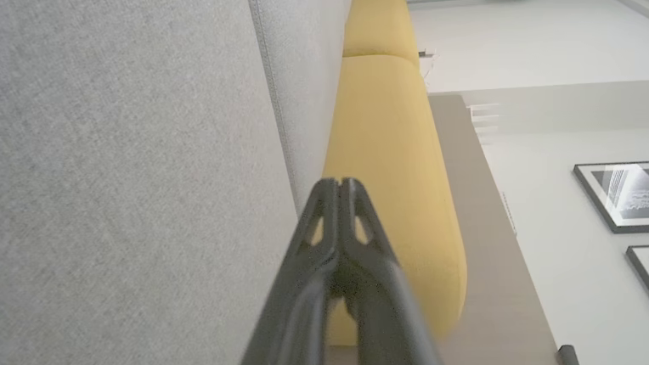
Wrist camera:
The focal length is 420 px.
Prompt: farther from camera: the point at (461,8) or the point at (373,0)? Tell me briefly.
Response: the point at (461,8)

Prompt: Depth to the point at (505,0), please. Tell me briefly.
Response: About 3.10 m from the camera.

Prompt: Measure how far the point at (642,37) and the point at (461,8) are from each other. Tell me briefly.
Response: Close to 1.20 m.

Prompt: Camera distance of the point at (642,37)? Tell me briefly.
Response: About 2.28 m.

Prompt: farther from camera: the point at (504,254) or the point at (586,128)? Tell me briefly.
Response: The point at (586,128), I'd say.

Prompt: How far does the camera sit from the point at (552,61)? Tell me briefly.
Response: 2.17 m from the camera.

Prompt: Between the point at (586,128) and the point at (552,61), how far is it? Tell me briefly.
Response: The distance is about 0.41 m.

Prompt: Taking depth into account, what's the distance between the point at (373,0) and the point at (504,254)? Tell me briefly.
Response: They're about 1.67 m apart.

